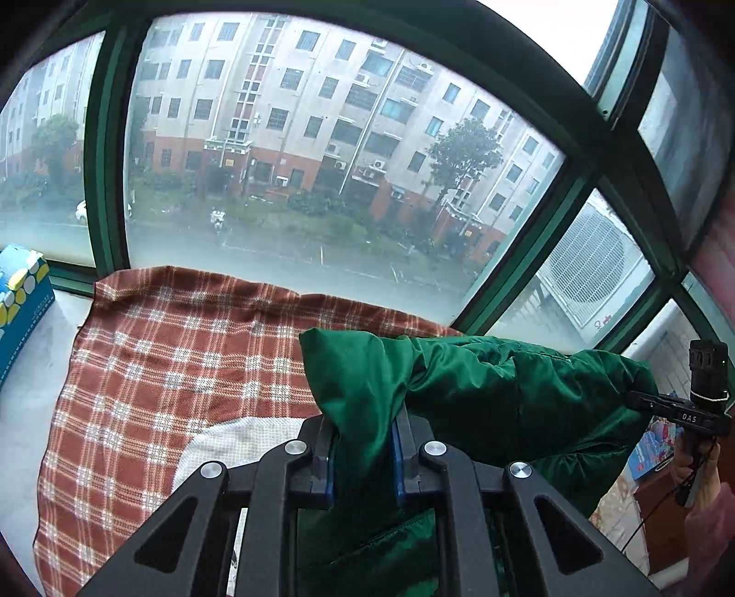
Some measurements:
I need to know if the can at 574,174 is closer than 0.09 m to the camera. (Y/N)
There isn't a can in this view.
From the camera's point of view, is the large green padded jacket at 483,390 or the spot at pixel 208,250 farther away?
the spot at pixel 208,250
